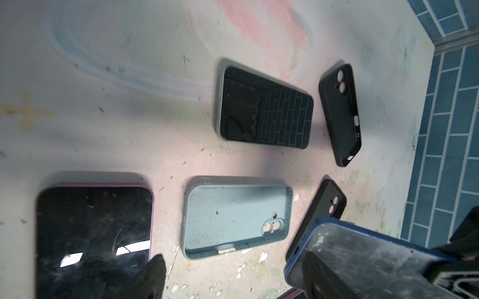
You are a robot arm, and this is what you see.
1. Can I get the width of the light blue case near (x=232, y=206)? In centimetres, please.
8.6 cm
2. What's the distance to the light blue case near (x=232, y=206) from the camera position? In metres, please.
0.199 m
